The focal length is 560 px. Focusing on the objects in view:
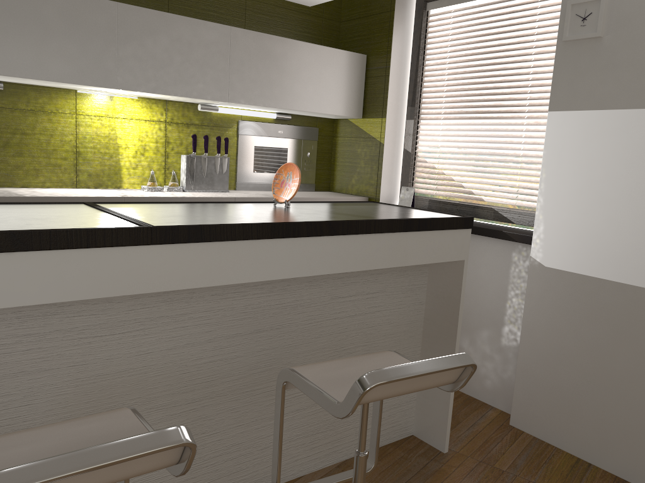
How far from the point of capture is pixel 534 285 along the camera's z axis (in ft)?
9.30

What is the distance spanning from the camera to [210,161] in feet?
11.4

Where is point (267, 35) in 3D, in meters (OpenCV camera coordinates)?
(-0.33, -1.25, 3.37)

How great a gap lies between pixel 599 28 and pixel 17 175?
2964 mm

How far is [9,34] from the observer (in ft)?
8.43

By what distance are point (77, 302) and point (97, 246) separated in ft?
0.98

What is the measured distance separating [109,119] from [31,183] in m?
0.56

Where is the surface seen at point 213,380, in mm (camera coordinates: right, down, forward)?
(-398, 511, 2046)

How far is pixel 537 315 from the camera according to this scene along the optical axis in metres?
2.83

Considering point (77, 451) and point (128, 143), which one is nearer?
point (77, 451)

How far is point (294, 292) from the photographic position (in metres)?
2.21

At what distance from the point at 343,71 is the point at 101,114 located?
158 centimetres

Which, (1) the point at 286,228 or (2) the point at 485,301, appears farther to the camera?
(2) the point at 485,301

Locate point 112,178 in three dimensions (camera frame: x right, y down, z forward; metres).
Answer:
(-1.23, -0.37, 3.28)

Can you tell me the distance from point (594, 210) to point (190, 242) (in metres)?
1.89

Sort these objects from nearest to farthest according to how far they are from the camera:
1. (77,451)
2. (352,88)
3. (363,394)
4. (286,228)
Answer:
(77,451) → (363,394) → (286,228) → (352,88)

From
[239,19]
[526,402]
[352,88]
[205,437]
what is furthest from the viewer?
[352,88]

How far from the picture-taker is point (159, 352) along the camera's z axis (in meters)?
1.89

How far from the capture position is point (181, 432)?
1.03 meters

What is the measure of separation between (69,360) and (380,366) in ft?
3.13

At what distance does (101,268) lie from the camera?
153cm

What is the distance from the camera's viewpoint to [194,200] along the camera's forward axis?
10.3ft
